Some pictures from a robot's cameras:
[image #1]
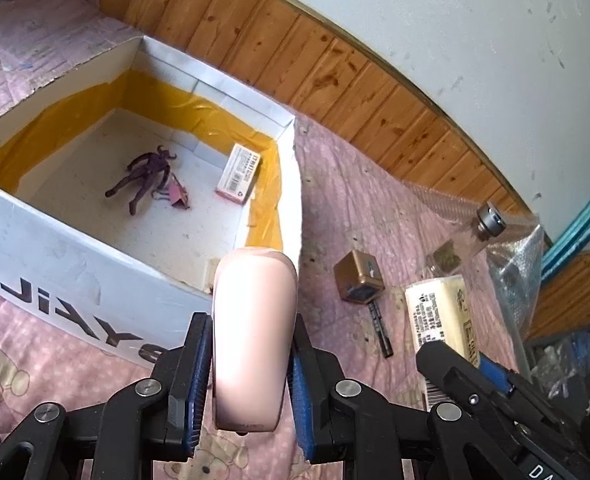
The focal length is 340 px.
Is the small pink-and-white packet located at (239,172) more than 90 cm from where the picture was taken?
No.

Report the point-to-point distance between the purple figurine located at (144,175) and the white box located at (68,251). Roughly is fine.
It comes to 22 cm.

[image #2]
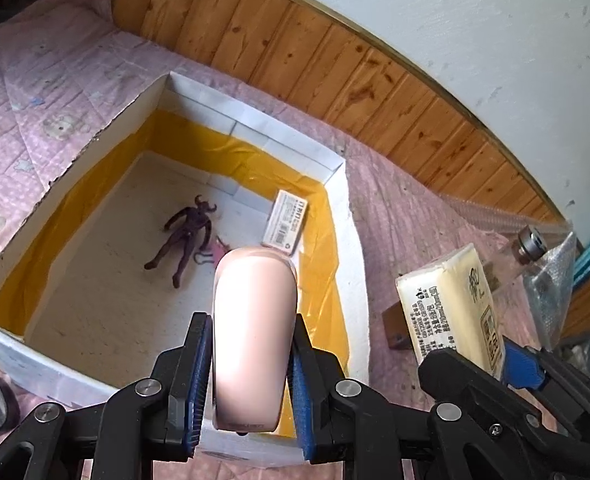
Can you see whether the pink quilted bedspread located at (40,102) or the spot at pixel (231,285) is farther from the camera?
The pink quilted bedspread located at (40,102) is the farther one.

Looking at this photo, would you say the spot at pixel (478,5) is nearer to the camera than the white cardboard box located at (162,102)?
No.

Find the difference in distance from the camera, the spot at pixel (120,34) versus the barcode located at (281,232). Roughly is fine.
16 cm, approximately.

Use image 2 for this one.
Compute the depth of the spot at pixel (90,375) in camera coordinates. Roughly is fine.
The depth is 21 cm.

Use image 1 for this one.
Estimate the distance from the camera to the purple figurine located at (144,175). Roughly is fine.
The purple figurine located at (144,175) sits about 35 cm away.

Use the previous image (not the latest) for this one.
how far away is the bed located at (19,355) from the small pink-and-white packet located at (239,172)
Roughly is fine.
Just about 32 cm.

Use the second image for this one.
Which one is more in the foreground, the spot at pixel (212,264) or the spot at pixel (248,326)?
The spot at pixel (248,326).

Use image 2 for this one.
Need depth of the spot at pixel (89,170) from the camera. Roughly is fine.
Close to 21 cm.

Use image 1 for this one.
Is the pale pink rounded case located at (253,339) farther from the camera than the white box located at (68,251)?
No.

